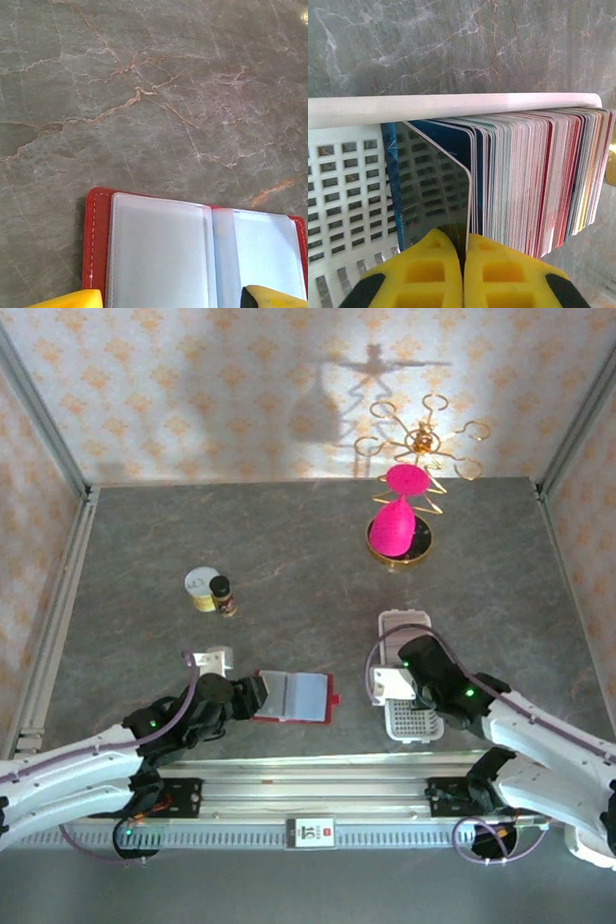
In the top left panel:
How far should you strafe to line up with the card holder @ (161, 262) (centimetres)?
It's 0.4 centimeters left.
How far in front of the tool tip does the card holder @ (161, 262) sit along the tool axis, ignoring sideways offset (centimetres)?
5.1 centimeters ahead.
